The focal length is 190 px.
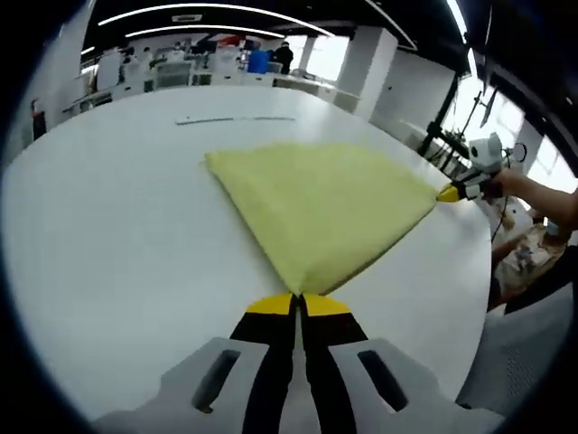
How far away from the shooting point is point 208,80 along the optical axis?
5.514 ft

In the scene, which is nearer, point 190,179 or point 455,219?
point 190,179

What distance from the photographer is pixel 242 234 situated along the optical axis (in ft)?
0.528

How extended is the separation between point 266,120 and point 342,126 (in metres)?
0.257

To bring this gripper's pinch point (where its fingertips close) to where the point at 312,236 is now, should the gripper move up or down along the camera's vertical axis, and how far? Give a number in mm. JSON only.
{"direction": "up", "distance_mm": 30}

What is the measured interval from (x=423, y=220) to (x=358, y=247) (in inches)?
6.37

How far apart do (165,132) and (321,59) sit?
6.250 metres

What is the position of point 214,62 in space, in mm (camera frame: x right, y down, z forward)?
(-951, -1721, 1551)

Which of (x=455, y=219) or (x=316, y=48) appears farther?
(x=316, y=48)

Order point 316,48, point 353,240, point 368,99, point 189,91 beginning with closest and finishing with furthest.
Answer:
point 353,240, point 189,91, point 368,99, point 316,48

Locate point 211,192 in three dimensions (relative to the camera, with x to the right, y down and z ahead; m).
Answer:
(-0.090, -0.022, 0.189)

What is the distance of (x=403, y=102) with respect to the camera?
12.437 feet

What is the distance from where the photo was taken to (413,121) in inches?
148.96

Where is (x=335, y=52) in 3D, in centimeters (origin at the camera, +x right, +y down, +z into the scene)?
(112.1, -465.1, 407.4)

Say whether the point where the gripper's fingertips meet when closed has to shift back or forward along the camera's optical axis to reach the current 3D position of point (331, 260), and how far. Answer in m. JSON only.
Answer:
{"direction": "forward", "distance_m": 0.029}

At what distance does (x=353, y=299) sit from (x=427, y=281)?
10.4 centimetres

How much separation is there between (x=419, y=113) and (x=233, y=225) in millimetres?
5219

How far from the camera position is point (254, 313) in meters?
0.087

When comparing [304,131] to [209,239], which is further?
[304,131]

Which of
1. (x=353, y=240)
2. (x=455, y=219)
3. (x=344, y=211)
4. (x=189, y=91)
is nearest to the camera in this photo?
(x=353, y=240)

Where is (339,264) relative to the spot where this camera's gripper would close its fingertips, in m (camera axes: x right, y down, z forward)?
(0.037, -0.007, 0.028)

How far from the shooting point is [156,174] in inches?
7.37

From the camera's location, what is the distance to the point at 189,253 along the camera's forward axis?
13.2 centimetres

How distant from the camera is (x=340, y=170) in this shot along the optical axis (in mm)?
277

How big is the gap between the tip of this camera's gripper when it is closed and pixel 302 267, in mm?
21

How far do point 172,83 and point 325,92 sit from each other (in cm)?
225.0

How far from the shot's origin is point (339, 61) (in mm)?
4106
